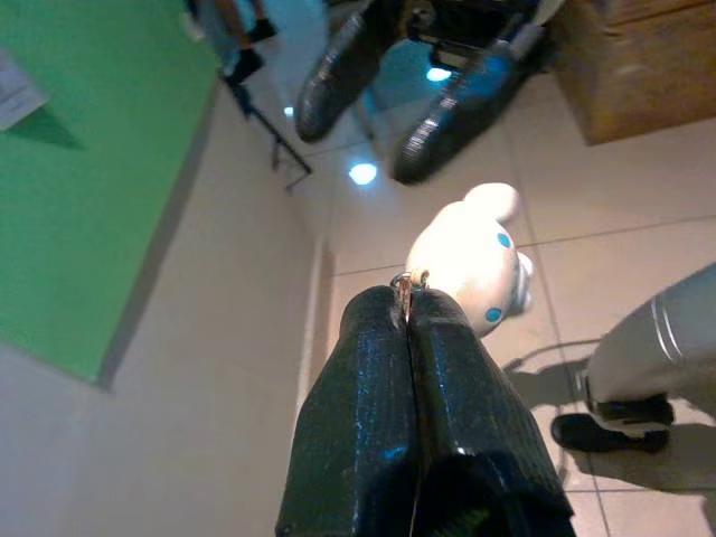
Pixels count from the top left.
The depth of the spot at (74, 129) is 0.48 meters.
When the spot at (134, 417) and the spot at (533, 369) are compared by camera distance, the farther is the spot at (533, 369).
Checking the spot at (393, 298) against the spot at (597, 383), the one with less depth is the spot at (393, 298).
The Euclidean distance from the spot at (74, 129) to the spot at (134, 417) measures 0.32 meters.
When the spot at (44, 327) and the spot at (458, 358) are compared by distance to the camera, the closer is the spot at (458, 358).
